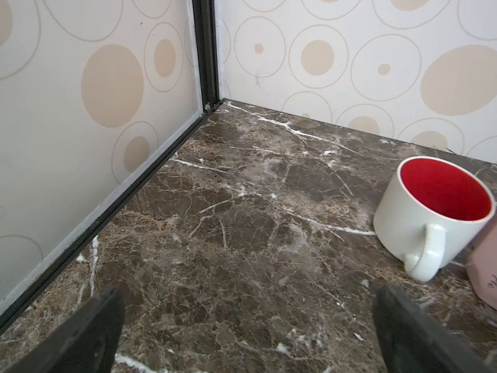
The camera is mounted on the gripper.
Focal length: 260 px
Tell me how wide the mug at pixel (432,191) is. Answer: 111 millimeters wide.
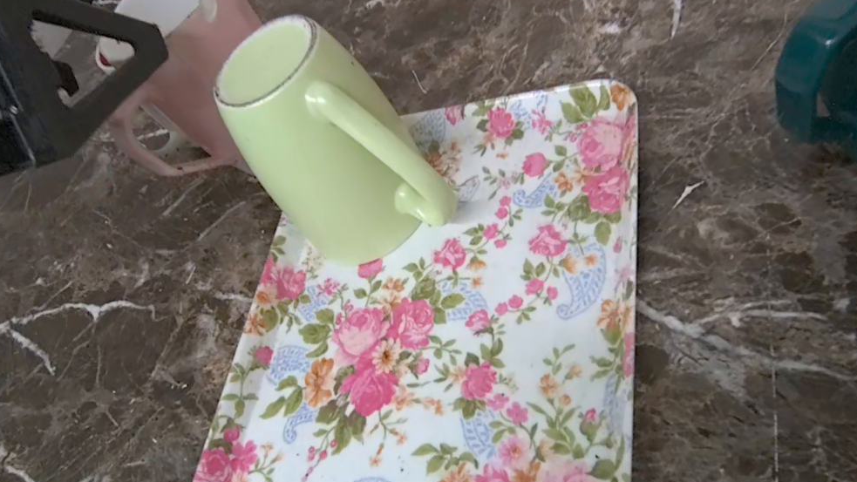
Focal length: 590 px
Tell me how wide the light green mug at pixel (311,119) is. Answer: 73 millimeters wide.
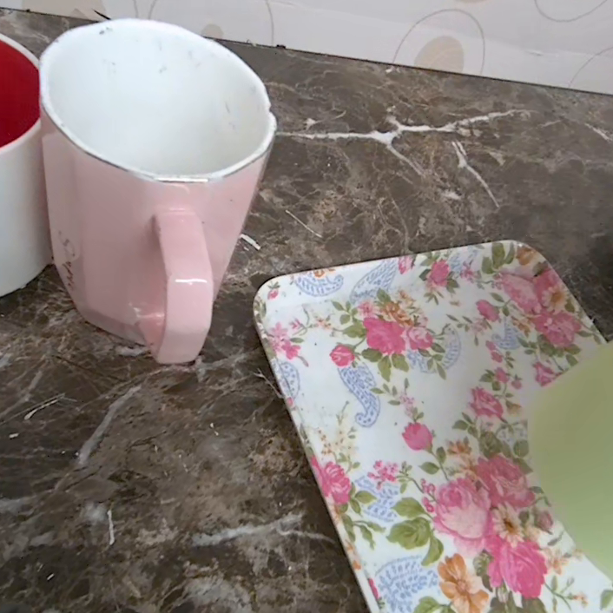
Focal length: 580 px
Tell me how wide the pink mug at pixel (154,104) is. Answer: 71 millimeters wide.
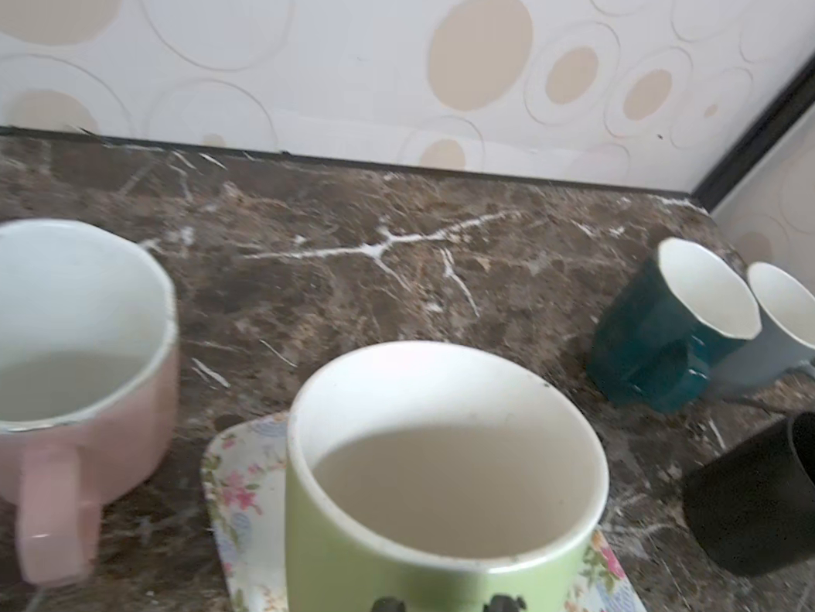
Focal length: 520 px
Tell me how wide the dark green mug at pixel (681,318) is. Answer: 78 millimeters wide.
